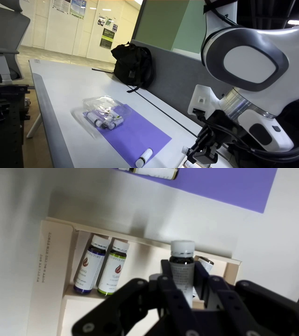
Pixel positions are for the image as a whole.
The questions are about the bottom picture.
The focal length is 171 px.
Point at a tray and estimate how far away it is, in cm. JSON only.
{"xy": [49, 261], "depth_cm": 20.3}
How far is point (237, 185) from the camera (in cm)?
27.2
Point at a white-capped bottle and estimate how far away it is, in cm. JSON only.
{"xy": [182, 273], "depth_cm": 15.3}
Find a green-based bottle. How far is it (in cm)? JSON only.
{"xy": [113, 270], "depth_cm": 22.6}
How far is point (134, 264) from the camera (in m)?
0.257
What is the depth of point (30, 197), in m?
0.214
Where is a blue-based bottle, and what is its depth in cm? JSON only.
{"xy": [90, 268], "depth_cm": 22.0}
